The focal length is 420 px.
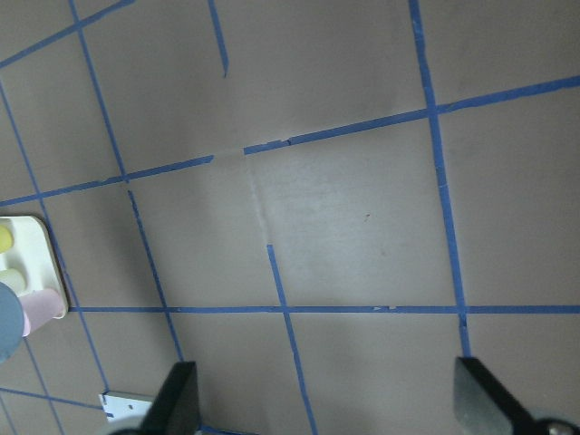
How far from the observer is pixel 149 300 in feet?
2.49

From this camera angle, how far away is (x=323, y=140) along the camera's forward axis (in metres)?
0.53

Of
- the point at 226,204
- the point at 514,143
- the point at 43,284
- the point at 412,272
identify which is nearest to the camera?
the point at 514,143

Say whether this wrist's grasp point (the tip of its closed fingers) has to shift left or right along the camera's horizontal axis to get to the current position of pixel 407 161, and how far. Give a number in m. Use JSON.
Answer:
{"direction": "right", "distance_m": 0.124}

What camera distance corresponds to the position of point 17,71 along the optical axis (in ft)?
2.37

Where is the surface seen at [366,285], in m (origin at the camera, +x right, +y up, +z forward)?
(0.101, -0.089, 0.566)

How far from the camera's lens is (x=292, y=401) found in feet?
2.25

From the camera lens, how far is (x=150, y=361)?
81.3cm

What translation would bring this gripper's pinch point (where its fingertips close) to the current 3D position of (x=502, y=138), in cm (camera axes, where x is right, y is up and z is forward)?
(21.2, 14.3, 28.4)

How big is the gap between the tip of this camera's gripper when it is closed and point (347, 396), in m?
0.53

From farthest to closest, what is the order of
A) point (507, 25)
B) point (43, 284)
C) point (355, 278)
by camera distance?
point (43, 284) → point (355, 278) → point (507, 25)

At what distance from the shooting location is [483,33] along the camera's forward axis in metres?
0.42

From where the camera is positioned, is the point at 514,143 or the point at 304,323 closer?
the point at 514,143

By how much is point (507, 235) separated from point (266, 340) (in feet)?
1.27

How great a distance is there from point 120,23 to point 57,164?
0.29m

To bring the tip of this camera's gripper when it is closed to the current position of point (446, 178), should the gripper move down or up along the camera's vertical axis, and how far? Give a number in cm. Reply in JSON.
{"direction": "up", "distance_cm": 10.4}

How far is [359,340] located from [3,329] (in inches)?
20.66

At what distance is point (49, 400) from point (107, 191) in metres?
0.64

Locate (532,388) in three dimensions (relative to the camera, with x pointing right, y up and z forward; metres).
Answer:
(0.296, -0.208, 0.514)

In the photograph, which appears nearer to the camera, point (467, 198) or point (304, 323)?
point (467, 198)

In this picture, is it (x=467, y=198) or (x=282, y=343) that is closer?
(x=467, y=198)

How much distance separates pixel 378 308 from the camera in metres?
0.57

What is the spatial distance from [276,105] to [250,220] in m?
0.17

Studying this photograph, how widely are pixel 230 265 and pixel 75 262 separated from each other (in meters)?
0.36

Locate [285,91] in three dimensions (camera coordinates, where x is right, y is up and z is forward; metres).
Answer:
(-0.008, 0.160, 0.531)

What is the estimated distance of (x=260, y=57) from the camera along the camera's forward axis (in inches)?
20.89

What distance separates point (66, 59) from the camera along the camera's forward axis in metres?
0.67
